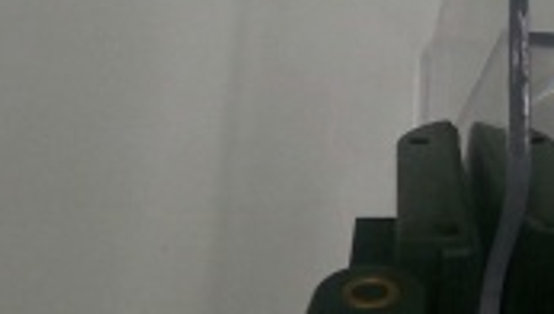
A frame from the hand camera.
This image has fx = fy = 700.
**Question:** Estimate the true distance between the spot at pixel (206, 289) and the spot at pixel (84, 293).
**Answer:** 0.028 m

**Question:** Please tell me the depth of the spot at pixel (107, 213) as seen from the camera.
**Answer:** 0.174 m

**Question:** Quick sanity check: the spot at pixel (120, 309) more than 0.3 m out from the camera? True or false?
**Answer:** false

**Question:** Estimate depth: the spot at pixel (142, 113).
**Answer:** 0.180 m

